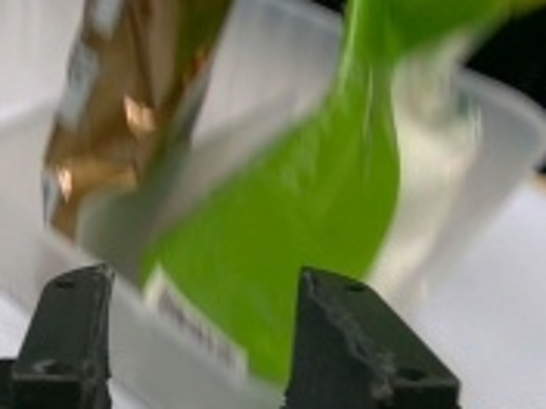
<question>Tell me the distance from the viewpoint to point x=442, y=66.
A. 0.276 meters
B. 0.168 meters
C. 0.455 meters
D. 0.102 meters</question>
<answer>B</answer>
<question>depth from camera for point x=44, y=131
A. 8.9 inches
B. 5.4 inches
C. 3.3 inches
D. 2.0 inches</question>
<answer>A</answer>
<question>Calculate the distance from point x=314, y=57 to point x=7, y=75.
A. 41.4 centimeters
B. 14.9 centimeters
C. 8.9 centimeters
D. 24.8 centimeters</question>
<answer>B</answer>
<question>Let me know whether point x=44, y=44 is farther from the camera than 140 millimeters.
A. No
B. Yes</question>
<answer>B</answer>
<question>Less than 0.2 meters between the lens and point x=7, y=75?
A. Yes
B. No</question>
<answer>B</answer>
